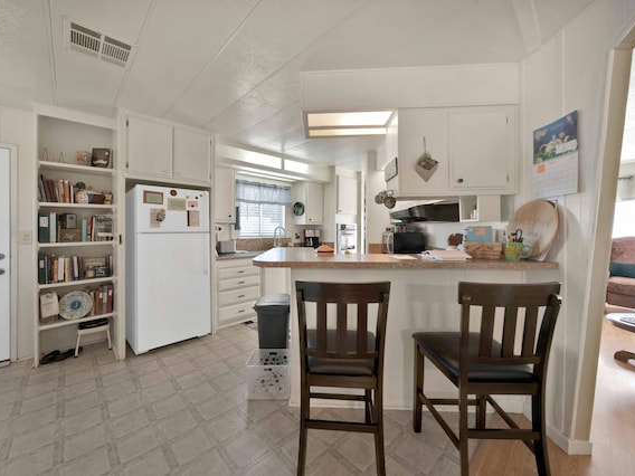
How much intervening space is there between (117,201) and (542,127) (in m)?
3.51

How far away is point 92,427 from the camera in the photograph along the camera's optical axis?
160 cm

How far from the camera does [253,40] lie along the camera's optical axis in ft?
5.41

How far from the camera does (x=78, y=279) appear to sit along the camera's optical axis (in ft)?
8.22

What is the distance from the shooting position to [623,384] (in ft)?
7.19

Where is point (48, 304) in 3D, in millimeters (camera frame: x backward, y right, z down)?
(-2368, -2512, 618)

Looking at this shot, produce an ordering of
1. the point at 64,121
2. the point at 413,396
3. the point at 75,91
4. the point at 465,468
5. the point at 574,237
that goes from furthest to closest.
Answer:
the point at 64,121 → the point at 75,91 → the point at 413,396 → the point at 574,237 → the point at 465,468

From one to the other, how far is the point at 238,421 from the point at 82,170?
9.04 ft

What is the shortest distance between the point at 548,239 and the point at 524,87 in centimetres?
108

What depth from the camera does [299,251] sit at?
2181 mm

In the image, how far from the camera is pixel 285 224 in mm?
4930

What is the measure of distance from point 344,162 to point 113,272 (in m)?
3.64

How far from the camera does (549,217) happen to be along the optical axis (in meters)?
1.61

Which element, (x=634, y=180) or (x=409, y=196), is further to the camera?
(x=634, y=180)

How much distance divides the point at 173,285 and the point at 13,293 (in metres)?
1.39

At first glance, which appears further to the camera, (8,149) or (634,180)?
(634,180)

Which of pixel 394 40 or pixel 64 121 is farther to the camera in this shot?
pixel 64 121

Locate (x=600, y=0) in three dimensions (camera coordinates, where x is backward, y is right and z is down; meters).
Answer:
(-1.34, 1.38, -1.16)

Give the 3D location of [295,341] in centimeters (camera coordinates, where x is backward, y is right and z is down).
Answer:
(-183, -16, 72)

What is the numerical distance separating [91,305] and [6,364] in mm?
798

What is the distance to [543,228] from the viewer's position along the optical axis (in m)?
1.64

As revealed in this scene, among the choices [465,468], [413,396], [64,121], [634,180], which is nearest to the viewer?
[465,468]

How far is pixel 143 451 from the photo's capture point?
1437 mm
